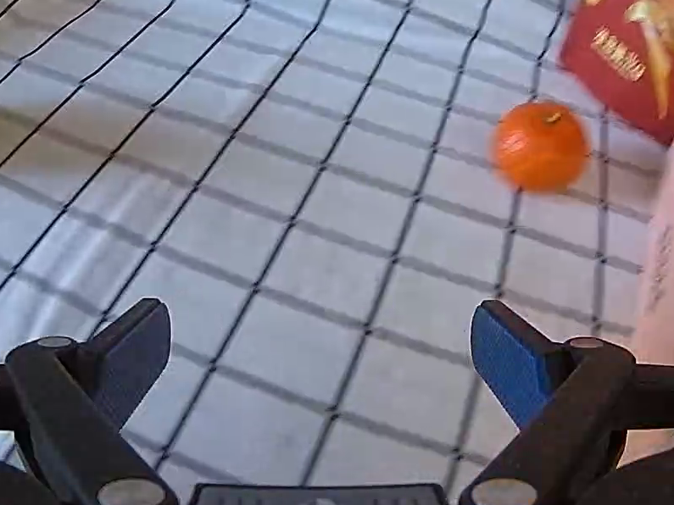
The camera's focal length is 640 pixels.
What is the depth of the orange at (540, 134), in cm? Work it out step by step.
Physical span ≈ 4.3 cm
Edge pixels: (540, 102), (540, 191)
Span in the image = 191 − 102 = 89 px
Distance = focal length × physical span ÷ span in the image = 640 × 4.3 ÷ 89 = 30.9 cm
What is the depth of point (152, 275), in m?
0.249
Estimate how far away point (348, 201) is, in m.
0.291
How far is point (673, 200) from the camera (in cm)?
26.5
